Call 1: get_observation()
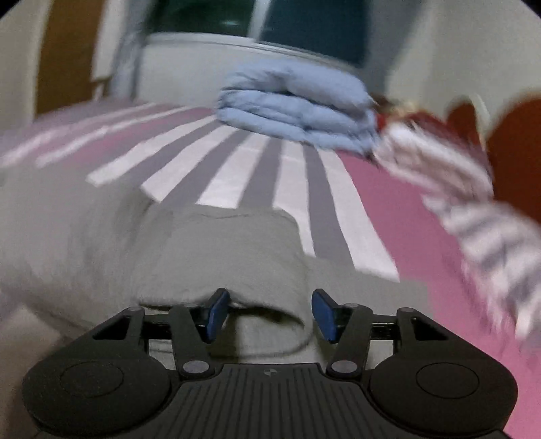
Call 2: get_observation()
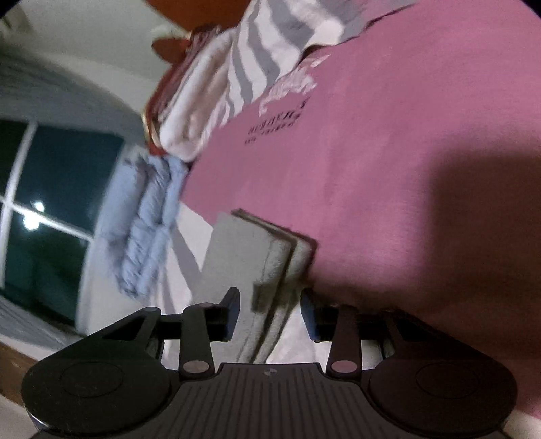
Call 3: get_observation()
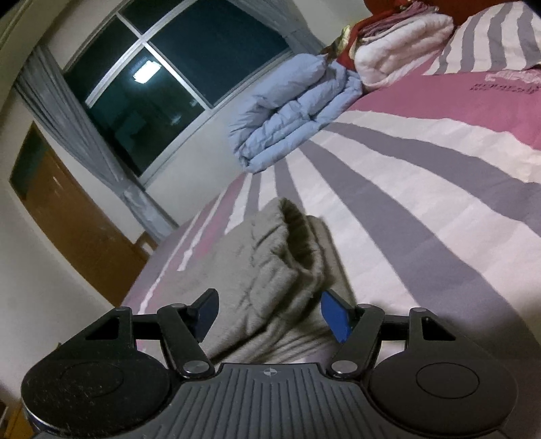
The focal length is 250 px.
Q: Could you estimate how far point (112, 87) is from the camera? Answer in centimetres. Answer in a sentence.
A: Measured from the camera, point (112, 87) is 144.4 centimeters away.
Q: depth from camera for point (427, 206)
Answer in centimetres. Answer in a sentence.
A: The picture puts point (427, 206) at a depth of 20.5 centimeters.
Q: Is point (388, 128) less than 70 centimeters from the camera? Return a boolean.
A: True
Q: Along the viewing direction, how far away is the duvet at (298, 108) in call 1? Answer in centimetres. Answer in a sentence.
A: The z-distance from the camera to the duvet at (298, 108) in call 1 is 71.5 centimeters.
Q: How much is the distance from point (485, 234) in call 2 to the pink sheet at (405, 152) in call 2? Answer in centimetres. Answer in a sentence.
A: The 3D distance between point (485, 234) in call 2 and the pink sheet at (405, 152) in call 2 comes to 6.1 centimeters.
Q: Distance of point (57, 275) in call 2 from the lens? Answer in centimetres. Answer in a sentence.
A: From where the picture was taken, point (57, 275) in call 2 is about 136.6 centimeters away.
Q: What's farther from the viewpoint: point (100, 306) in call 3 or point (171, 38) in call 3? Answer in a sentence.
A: Checking point (100, 306) in call 3 against point (171, 38) in call 3, the farther from the camera turns out to be point (100, 306) in call 3.
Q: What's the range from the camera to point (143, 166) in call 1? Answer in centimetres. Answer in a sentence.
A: The z-distance from the camera to point (143, 166) in call 1 is 39.6 centimeters.
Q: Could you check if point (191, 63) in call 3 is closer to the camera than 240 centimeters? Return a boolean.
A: True
